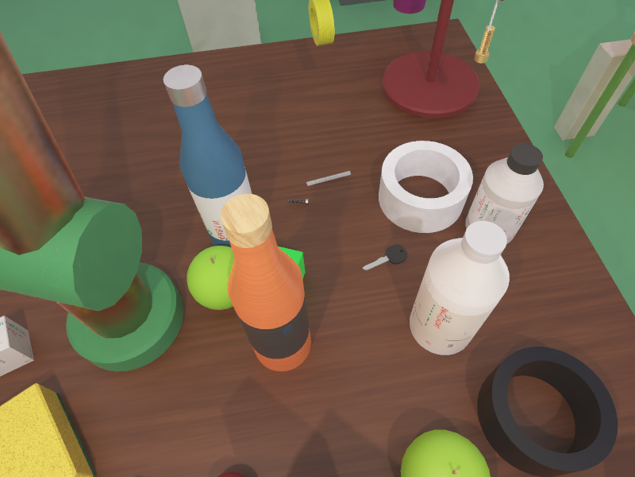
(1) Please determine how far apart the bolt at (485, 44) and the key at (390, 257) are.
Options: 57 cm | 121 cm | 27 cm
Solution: 27 cm
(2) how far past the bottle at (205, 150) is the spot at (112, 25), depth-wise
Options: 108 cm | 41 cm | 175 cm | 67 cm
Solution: 175 cm
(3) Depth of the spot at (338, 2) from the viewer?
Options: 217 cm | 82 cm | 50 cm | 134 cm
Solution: 217 cm
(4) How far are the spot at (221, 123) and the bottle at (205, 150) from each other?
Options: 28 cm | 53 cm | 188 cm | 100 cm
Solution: 28 cm
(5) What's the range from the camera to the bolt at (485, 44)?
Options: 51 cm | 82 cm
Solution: 51 cm
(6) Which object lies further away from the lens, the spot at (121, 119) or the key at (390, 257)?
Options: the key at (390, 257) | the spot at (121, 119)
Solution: the spot at (121, 119)
